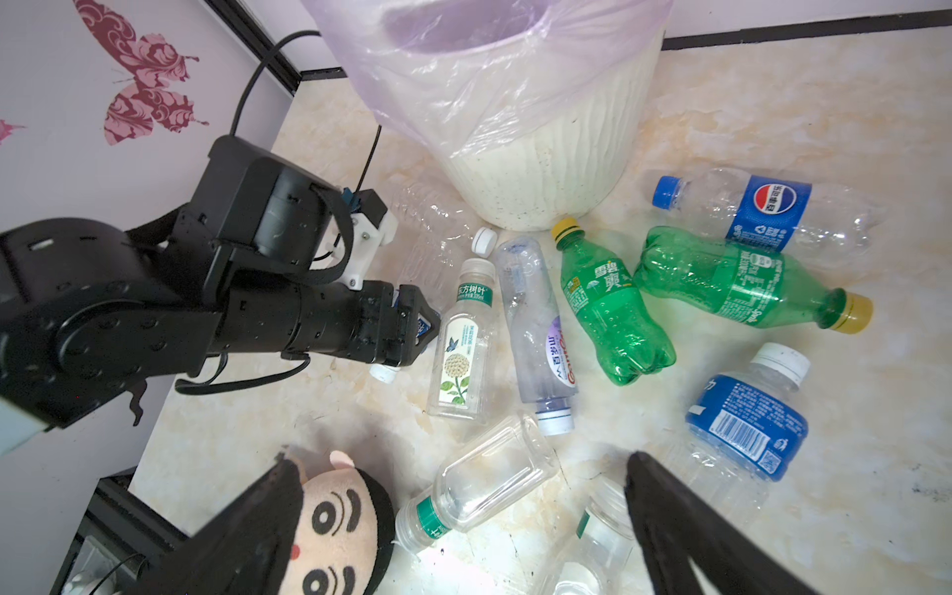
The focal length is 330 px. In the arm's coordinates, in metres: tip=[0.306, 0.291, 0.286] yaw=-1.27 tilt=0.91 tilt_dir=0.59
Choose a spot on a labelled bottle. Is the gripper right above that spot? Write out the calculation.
Labelled bottle: pixel (504, 463)
Spot straight below the gripper: (552, 440)
Gap right in the picture: about -0.036 m
Gap up in the picture: about -0.016 m
Picture right, in the arm's axes = (cos(yaw), sin(yaw)) = (cos(-1.27), sin(-1.27)) = (0.296, -0.955)
Picture up, in the arm's axes = (-sin(yaw), cos(yaw)) = (0.955, 0.296)
Move = gap right * picture right + gap up * picture up = -0.036 * (0.296, -0.955) + (-0.016) * (0.955, 0.296) = (-0.026, 0.030) m
Target = tip + move = (0.306, 0.291) + (-0.026, 0.030) = (0.280, 0.321) m
Distance to move = sqrt((-0.026)^2 + 0.030^2) = 0.040 m
Lined up (within 0.02 m)? 0.040 >= 0.02, so no
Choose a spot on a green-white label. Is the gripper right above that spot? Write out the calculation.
Green-white label: pixel (603, 277)
Spot straight below the gripper: (552, 440)
Gap right in the picture: about 0.065 m
Gap up in the picture: about 0.129 m
Picture right, in the arm's axes = (cos(yaw), sin(yaw)) = (cos(-1.27), sin(-1.27)) = (0.296, -0.955)
Picture up, in the arm's axes = (-sin(yaw), cos(yaw)) = (0.955, 0.296)
Move = gap right * picture right + gap up * picture up = 0.065 * (0.296, -0.955) + 0.129 * (0.955, 0.296) = (0.142, -0.024) m
Target = tip + move = (0.306, 0.291) + (0.142, -0.024) = (0.448, 0.267) m
Distance to move = sqrt(0.142^2 + (-0.024)^2) = 0.144 m
Lined up (within 0.02 m)? 0.144 >= 0.02, so no
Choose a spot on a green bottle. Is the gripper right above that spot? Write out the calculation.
Green bottle: pixel (632, 343)
Spot straight below the gripper: (552, 440)
Gap right in the picture: about 0.080 m
Gap up in the picture: about 0.072 m
Picture right, in the arm's axes = (cos(yaw), sin(yaw)) = (cos(-1.27), sin(-1.27)) = (0.296, -0.955)
Picture up, in the arm's axes = (-sin(yaw), cos(yaw)) = (0.955, 0.296)
Move = gap right * picture right + gap up * picture up = 0.080 * (0.296, -0.955) + 0.072 * (0.955, 0.296) = (0.092, -0.055) m
Target = tip + move = (0.306, 0.291) + (0.092, -0.055) = (0.398, 0.236) m
Distance to move = sqrt(0.092^2 + (-0.055)^2) = 0.107 m
Lined up (within 0.02 m)? 0.107 >= 0.02, so no
